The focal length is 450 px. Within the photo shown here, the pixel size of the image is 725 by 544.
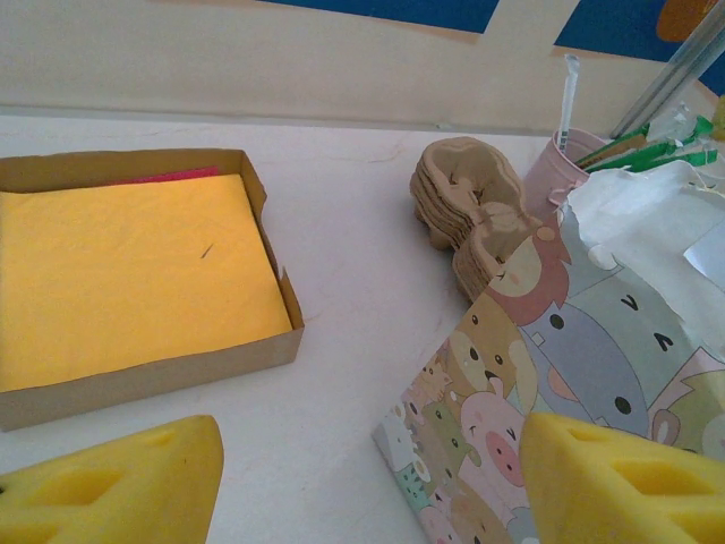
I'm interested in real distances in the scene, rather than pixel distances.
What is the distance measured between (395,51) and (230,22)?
21.0 cm

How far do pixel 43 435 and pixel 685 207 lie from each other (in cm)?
39.7

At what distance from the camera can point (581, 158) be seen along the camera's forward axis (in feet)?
1.752

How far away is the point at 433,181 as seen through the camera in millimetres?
444

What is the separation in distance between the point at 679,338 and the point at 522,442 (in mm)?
78

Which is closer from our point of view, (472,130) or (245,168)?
(245,168)

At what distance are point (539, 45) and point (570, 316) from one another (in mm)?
610

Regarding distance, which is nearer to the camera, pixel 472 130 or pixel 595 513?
pixel 595 513

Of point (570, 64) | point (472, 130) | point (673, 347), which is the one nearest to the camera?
point (673, 347)

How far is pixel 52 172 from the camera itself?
374mm

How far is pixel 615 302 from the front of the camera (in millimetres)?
149

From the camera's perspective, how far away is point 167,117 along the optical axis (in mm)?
535

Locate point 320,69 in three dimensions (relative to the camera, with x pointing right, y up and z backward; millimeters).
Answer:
(-55, 257, -566)

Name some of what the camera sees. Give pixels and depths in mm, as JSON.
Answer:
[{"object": "cartoon-printed paper bag", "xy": [544, 375], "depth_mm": 182}, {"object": "veined white table", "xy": [341, 227], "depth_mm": 488}]

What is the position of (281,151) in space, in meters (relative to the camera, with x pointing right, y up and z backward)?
(-0.098, 0.144, -0.536)

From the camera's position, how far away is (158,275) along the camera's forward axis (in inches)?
14.54

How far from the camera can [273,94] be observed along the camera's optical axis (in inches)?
22.63

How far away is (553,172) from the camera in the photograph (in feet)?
1.627
